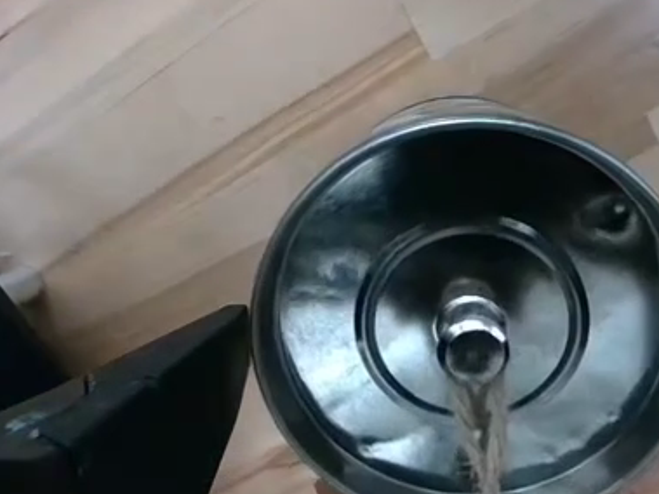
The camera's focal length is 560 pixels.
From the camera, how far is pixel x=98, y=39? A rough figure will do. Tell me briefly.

The range from the camera to pixel x=98, y=39 is 0.19 meters.

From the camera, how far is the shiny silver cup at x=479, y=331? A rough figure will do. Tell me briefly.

The range from the camera to the shiny silver cup at x=479, y=331 is 0.08 meters.

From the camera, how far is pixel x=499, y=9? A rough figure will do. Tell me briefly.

The range from the camera to pixel x=499, y=9 is 0.17 meters.

